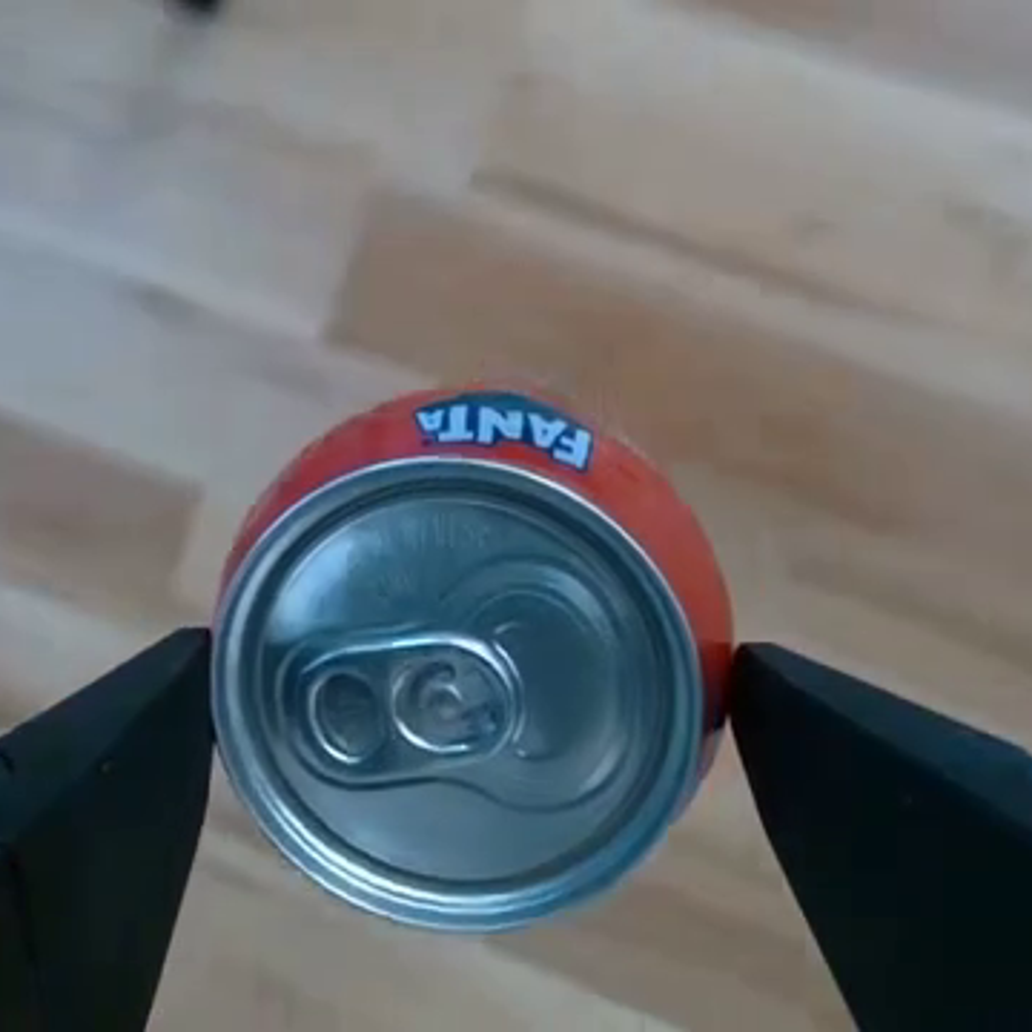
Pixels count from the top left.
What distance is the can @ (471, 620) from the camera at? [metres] Roughly 0.101 metres from the viewpoint.
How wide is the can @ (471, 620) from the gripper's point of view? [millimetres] 56 millimetres, roughly.
